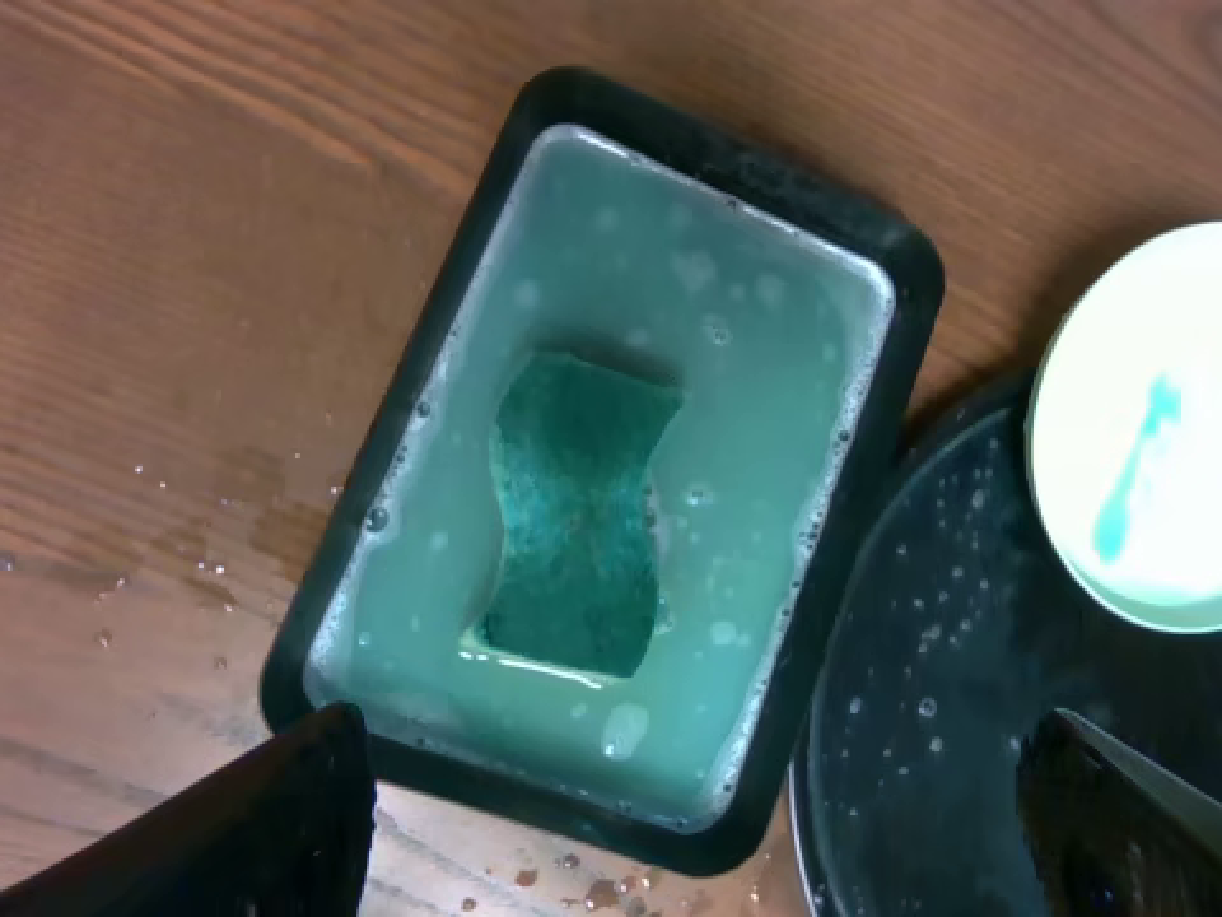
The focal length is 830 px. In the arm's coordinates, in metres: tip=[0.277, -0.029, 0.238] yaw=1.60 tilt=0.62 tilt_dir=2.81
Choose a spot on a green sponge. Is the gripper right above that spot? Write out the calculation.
Green sponge: pixel (581, 419)
Spot straight below the gripper: (546, 616)
Gap right in the image: about 0.010 m
Gap up in the image: about 0.075 m
Image right, in the arm's axes = (cos(yaw), sin(yaw)) = (cos(1.60), sin(1.60)) = (-0.029, 1.000)
Image up, in the arm's axes = (-sin(yaw), cos(yaw)) = (-1.000, -0.029)
Move = gap right * image right + gap up * image up = 0.010 * (-0.029, 1.000) + 0.075 * (-1.000, -0.029) = (-0.075, 0.008) m
New position = tip + move = (0.277, -0.029) + (-0.075, 0.008) = (0.202, -0.021) m
Distance to move = sqrt((-0.075)^2 + 0.008^2) = 0.075 m
Lined up (within 0.02 m)? 0.075 >= 0.02, so no
